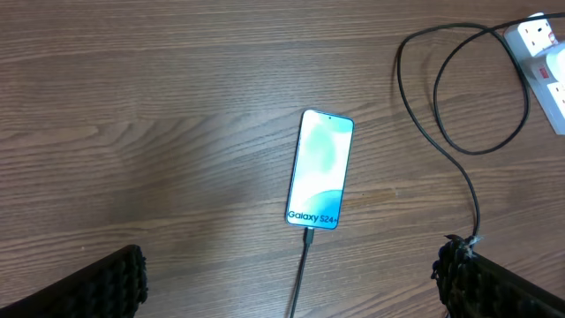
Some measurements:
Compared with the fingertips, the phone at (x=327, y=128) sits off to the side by six centimetres right.
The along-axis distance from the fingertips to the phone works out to thirty-one centimetres.
